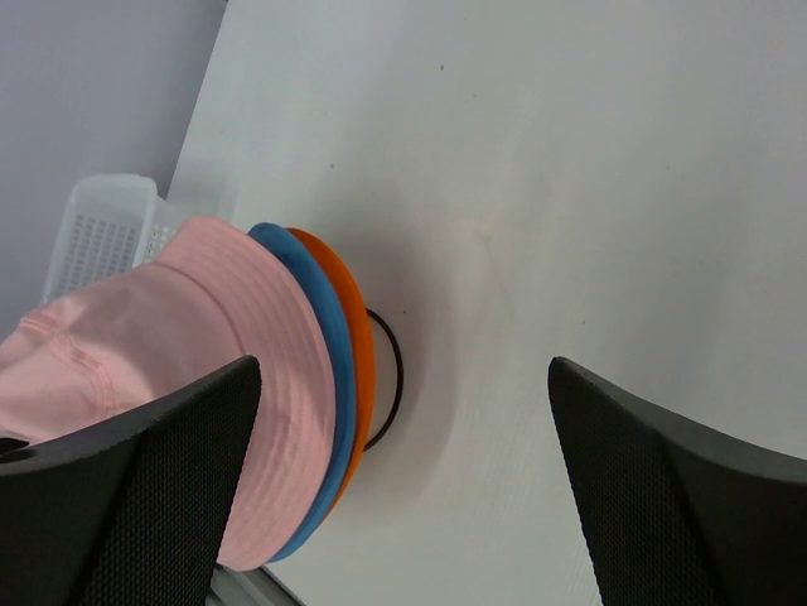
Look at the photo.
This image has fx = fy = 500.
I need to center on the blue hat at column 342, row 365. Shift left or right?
Left.
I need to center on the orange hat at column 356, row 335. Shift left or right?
Left.
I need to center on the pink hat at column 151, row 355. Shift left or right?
Left.
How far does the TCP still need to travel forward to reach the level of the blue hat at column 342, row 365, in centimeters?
~9.4 cm.
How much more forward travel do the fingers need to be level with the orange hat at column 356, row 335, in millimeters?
~115 mm.
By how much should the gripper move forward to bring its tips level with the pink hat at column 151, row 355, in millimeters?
~62 mm.
